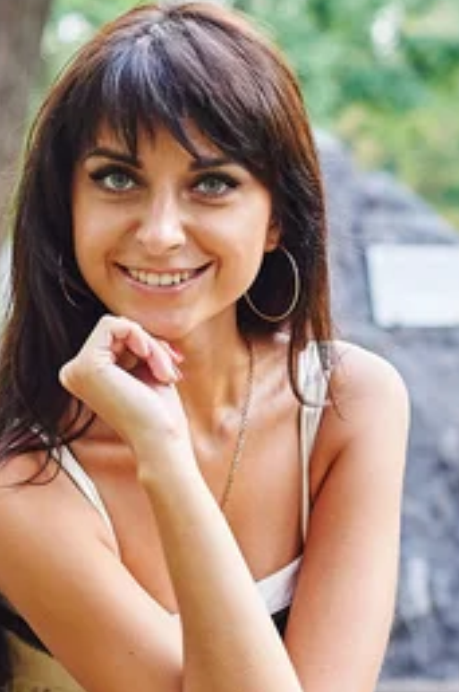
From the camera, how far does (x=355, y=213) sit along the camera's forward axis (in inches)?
264

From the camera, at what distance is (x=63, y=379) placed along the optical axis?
2270mm

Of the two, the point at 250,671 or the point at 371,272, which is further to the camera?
the point at 371,272

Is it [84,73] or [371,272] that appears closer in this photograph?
[84,73]

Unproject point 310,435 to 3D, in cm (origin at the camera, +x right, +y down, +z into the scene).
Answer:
(12, 13, 252)

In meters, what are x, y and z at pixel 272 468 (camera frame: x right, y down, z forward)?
(0.06, 0.18, 2.52)

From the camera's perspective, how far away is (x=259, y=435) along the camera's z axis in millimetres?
2554

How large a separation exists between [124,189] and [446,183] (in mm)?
32581

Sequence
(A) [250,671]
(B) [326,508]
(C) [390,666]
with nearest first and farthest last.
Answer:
(A) [250,671], (B) [326,508], (C) [390,666]

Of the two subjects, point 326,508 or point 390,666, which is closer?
point 326,508

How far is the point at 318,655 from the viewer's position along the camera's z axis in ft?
7.54

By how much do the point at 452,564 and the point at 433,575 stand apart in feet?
0.36

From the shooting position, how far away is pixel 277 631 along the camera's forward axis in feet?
7.67

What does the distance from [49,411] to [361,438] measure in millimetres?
460

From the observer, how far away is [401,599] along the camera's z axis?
19.6 ft

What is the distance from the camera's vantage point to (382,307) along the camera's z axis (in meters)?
6.56

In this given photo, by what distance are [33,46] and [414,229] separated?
5.49 feet

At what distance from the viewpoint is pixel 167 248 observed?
7.60ft

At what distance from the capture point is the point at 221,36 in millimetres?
2351

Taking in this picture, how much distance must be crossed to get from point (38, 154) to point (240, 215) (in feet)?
1.01

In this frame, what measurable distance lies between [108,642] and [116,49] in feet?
2.65

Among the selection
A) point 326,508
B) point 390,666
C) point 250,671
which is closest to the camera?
point 250,671

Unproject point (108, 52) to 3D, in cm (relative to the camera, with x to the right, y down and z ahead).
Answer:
(-17, -40, 234)
